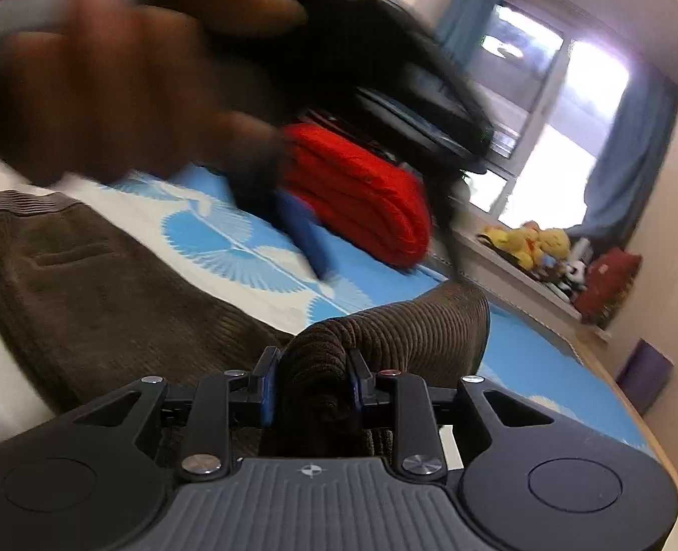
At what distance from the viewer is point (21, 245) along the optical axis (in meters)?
0.28

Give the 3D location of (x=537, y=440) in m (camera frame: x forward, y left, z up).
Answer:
(0.061, -0.040, -0.032)

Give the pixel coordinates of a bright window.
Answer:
(562, 97)

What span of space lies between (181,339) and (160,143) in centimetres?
28.5

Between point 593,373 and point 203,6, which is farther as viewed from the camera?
point 593,373

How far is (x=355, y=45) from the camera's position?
0.13m

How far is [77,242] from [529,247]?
1.76 m

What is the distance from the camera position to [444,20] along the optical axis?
1933mm

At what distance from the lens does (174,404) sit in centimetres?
8.0

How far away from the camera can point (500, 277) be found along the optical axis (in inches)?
59.37

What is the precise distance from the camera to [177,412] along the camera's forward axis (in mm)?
80

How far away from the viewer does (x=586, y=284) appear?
150.4cm

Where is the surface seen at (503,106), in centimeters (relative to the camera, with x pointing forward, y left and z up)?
(217.7, -112.7, 112.1)

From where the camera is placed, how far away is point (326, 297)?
67.8 centimetres

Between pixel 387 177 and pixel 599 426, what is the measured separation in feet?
2.99

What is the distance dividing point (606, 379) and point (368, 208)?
1040mm

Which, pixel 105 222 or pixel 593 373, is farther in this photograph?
pixel 593 373

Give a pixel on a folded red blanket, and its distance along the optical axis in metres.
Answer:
(362, 192), 1.042 metres

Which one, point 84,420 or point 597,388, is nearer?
point 84,420
